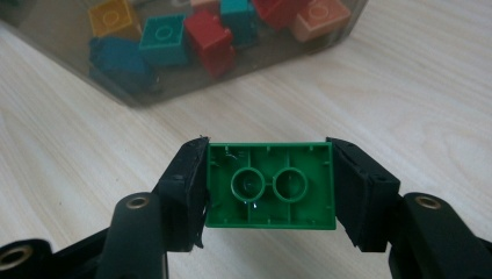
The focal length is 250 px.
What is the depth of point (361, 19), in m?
0.203
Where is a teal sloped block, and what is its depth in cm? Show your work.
Location: (163, 48)
Edges: (141, 43), (185, 38)
Apparent size = √((185 - 141)² + (43 - 38)²) = 44 px
True size ≈ 2.3 cm
Depth = focal length · true size / apparent size = 250 · 2.3 / 44 = 13.1 cm
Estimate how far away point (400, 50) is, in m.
0.188
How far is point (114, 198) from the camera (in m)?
0.170
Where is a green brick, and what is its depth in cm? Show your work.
Location: (270, 178)
Edges: (270, 143), (270, 228)
Apparent size = 228 - 143 = 85 px
True size ≈ 3.0 cm
Depth = focal length · true size / apparent size = 250 · 3.0 / 85 = 8.8 cm
